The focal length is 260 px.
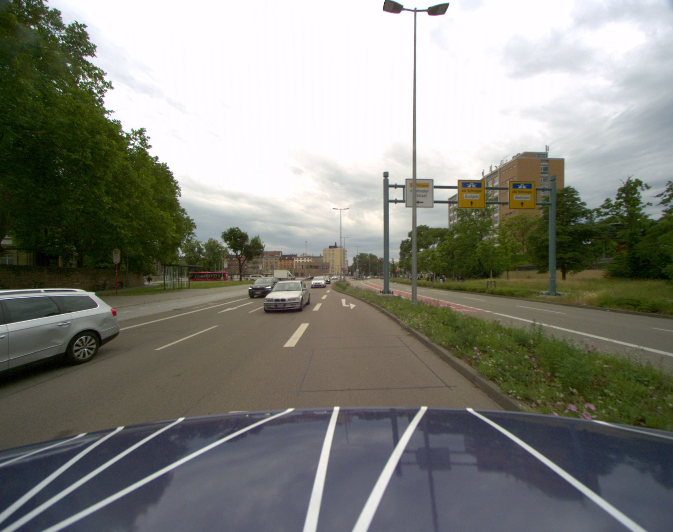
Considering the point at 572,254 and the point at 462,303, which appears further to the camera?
the point at 572,254

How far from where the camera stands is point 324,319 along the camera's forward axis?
1020 centimetres

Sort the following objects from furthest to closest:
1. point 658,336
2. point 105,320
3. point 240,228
point 240,228
point 658,336
point 105,320

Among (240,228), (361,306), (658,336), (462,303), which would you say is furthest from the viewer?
(240,228)

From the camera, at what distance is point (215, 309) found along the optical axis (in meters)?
14.4

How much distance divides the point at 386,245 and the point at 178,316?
11.6 meters

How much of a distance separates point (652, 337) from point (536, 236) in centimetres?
2731

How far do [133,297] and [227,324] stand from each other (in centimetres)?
1417

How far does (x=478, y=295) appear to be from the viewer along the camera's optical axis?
22.2m

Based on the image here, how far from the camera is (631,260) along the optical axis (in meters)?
27.0

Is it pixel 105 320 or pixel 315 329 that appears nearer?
pixel 105 320

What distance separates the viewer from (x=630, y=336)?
7108 millimetres

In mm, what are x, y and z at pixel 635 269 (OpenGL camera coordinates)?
(31069, -425, -26879)

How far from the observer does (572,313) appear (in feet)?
38.4

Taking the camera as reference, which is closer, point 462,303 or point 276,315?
point 276,315

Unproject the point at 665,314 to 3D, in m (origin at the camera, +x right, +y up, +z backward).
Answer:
(12.99, -1.94, -10.12)

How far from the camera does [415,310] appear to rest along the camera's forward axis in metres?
9.89

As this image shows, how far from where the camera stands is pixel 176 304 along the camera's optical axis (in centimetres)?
1667

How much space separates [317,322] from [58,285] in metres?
24.2

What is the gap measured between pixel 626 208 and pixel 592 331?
102ft

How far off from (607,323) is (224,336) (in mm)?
13091

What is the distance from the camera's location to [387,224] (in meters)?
15.6

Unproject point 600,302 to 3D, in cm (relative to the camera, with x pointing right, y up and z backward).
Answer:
(1300, -182, -1267)
